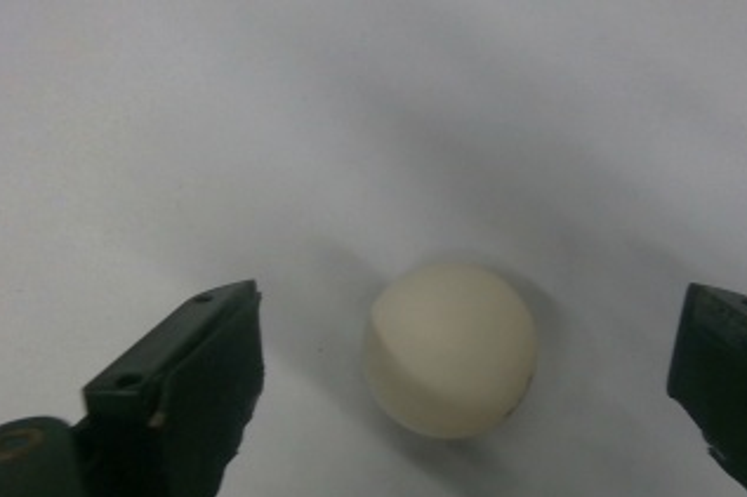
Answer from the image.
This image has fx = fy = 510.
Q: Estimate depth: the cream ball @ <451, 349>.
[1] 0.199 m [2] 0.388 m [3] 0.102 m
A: [3]
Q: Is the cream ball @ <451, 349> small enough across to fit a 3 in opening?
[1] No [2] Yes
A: [2]
